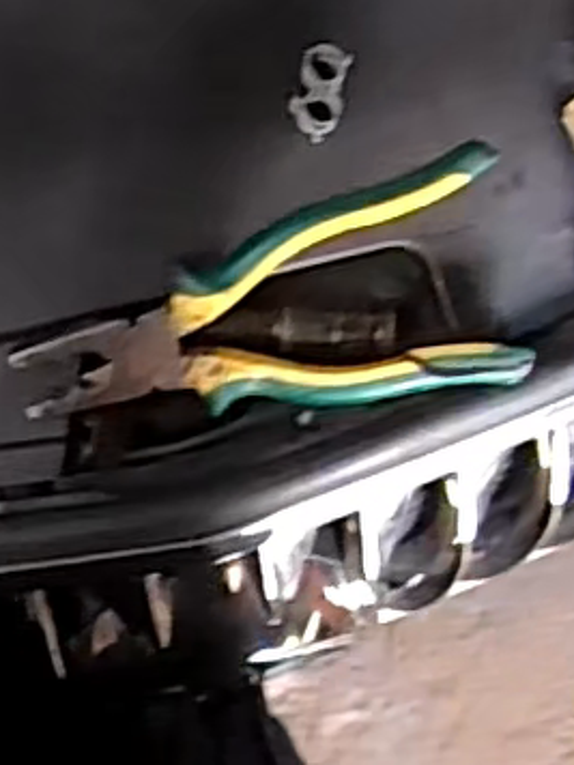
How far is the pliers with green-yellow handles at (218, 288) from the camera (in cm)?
45.0
